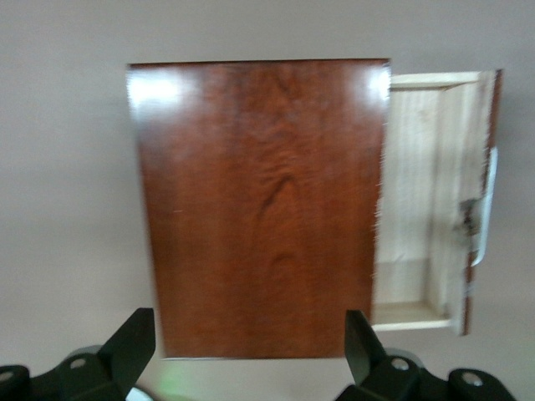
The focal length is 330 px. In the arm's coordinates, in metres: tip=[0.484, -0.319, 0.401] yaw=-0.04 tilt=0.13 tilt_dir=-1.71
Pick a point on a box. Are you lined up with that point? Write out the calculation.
Box: pixel (263, 210)
Where the gripper would land: (263, 221)
Gap right in the image ≈ 0.001 m
Gap up in the image ≈ 0.013 m
Image right, in the arm's axes = (cos(yaw), sin(yaw)) = (cos(-0.04), sin(-0.04)) = (0.999, -0.040)
Image up, in the arm's axes = (-sin(yaw), cos(yaw)) = (0.040, 0.999)
Move = gap right * image right + gap up * image up = 0.001 * (0.999, -0.040) + 0.013 * (0.040, 0.999) = (0.002, 0.013) m
Goal = tip + move = (0.484, -0.319) + (0.002, 0.013) = (0.486, -0.306) m
Distance to move = sqrt(0.002^2 + 0.013^2) = 0.013 m
Lined up (within 0.02 m)? 0.013 < 0.02, so yes
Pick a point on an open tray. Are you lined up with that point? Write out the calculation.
Open tray: pixel (418, 192)
Where the gripper would land: (263, 221)
Gap right in the image ≈ 0.206 m
Gap up in the image ≈ 0.013 m
Image right, in the arm's axes = (cos(yaw), sin(yaw)) = (cos(-0.04), sin(-0.04)) = (0.999, -0.040)
Image up, in the arm's axes = (-sin(yaw), cos(yaw)) = (0.040, 0.999)
Move = gap right * image right + gap up * image up = 0.206 * (0.999, -0.040) + 0.013 * (0.040, 0.999) = (0.206, 0.005) m
Goal = tip + move = (0.484, -0.319) + (0.206, 0.005) = (0.690, -0.314) m
Distance to move = sqrt(0.206^2 + 0.005^2) = 0.206 m
Lined up (within 0.02 m)? 0.206 >= 0.02, so no
